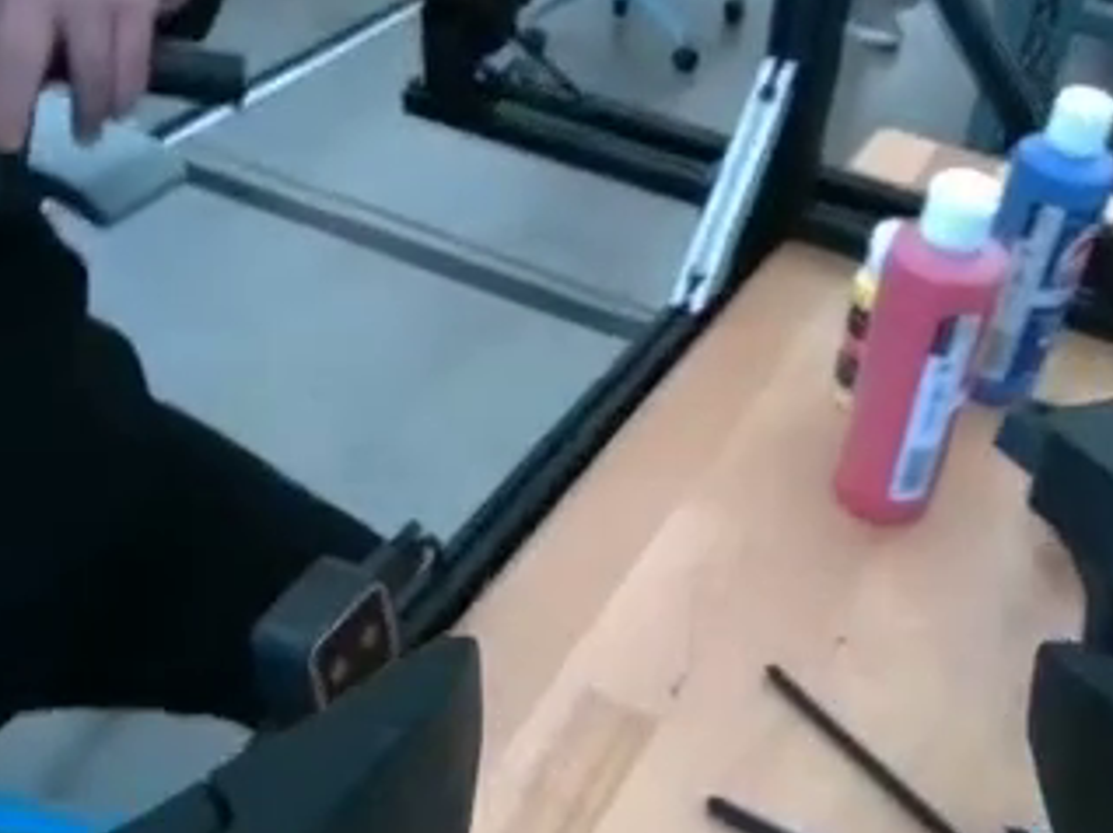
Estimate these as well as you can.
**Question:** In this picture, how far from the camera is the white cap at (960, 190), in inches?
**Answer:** The white cap at (960, 190) sits about 17.5 in away.

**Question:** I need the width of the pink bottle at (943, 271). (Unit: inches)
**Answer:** I'd estimate 1.7 in.

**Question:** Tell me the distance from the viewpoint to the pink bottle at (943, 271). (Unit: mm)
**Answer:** 450 mm, roughly.

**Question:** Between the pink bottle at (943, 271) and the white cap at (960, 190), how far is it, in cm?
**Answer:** The distance is about 3.1 cm.

